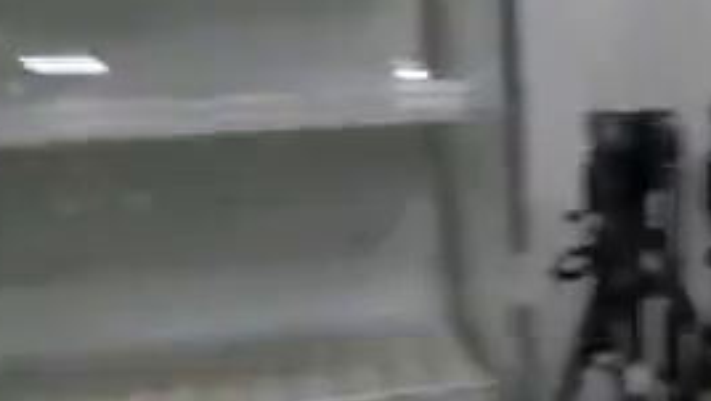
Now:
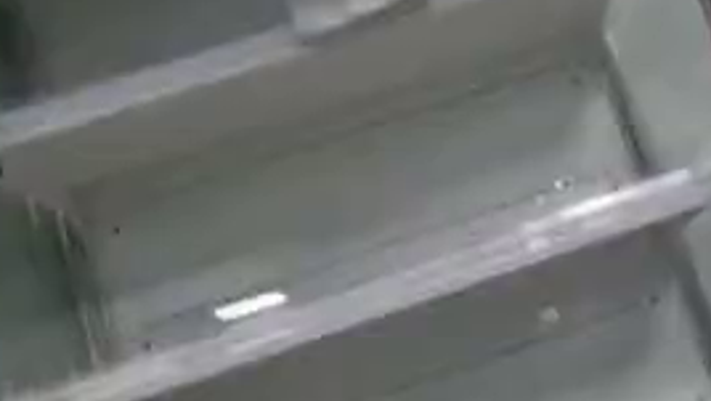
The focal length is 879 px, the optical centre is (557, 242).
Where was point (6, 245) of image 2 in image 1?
out of view
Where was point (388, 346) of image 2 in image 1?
[110, 166]
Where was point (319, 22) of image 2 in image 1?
out of view
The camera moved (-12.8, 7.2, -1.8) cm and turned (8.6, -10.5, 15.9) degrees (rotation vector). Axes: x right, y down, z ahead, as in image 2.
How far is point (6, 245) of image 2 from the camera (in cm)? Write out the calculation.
In image 1: out of view, so can't triangulate
Depth ≈ 118.6 cm
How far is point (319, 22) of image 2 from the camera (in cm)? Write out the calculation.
In image 1: out of view, so can't triangulate
Depth ≈ 106.0 cm
